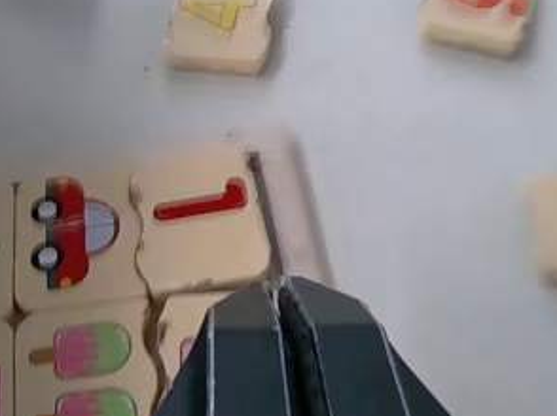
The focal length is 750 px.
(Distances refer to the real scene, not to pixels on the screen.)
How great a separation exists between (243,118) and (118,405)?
0.266 ft

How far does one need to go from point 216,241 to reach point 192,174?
0.020 metres

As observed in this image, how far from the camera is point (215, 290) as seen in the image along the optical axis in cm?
15.5

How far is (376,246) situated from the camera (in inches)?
6.61

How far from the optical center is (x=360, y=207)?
0.572 feet

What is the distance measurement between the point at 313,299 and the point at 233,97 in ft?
0.373

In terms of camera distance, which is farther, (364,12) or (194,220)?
(364,12)

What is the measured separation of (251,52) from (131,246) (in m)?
0.065

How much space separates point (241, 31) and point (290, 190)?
51mm

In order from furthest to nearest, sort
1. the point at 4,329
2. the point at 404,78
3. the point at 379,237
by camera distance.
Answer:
1. the point at 404,78
2. the point at 379,237
3. the point at 4,329

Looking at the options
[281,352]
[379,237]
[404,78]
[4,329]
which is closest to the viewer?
[281,352]

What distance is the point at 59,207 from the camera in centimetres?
16.6

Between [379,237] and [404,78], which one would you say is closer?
[379,237]

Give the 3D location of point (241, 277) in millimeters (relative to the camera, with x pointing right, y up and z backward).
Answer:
(-8, -15, -155)

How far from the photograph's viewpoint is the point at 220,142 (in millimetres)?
182

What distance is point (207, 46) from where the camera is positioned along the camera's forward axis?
0.198m

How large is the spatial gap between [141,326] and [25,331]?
0.024m

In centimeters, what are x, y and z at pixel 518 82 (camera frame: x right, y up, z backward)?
(6.0, 3.2, -19.8)

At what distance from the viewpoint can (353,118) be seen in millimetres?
190

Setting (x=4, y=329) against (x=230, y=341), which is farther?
(x=4, y=329)

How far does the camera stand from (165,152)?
180 millimetres

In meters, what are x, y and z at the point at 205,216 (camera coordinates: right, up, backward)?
(-0.016, -0.002, -0.164)

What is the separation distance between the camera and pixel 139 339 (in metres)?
0.147
